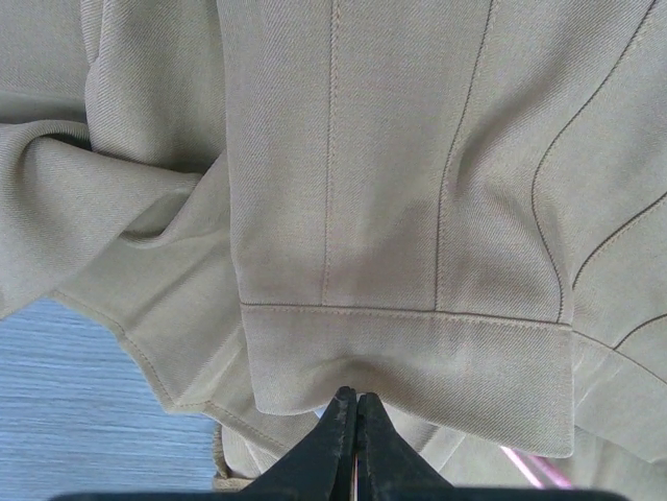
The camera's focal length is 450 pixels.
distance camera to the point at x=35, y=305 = 0.23 meters
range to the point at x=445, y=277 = 0.15 meters
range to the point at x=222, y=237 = 0.18 meters
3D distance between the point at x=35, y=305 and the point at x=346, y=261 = 0.17 meters
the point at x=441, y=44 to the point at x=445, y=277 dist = 0.07 meters
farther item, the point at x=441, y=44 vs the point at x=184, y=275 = the point at x=184, y=275
